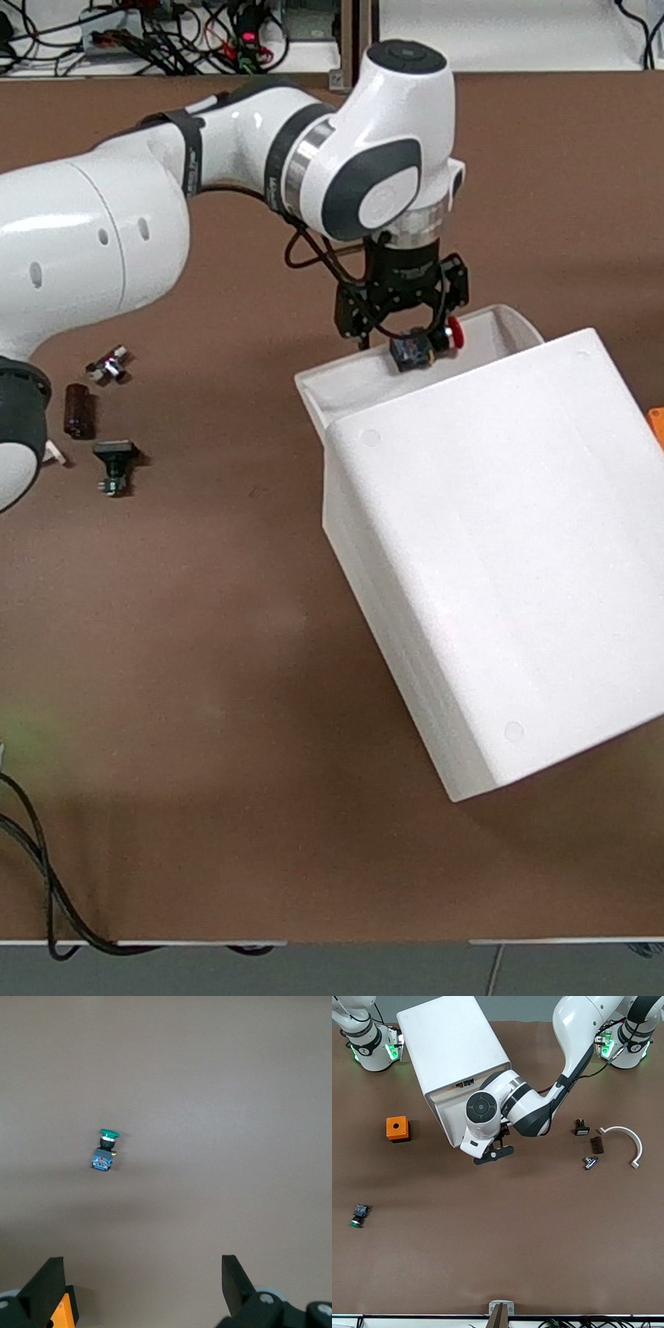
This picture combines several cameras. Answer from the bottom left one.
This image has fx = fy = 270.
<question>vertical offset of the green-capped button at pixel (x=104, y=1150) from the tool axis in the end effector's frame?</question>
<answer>In the gripper's own frame, the green-capped button at pixel (x=104, y=1150)'s up/down displacement from the approach line is 0.043 m up.</answer>
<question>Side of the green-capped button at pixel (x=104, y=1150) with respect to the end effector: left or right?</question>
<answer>To grasp the green-capped button at pixel (x=104, y=1150), the jaws have to slide left.</answer>
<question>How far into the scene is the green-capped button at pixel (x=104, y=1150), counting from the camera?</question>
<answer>Seen from the camera, the green-capped button at pixel (x=104, y=1150) lies at a depth of 0.515 m.</answer>
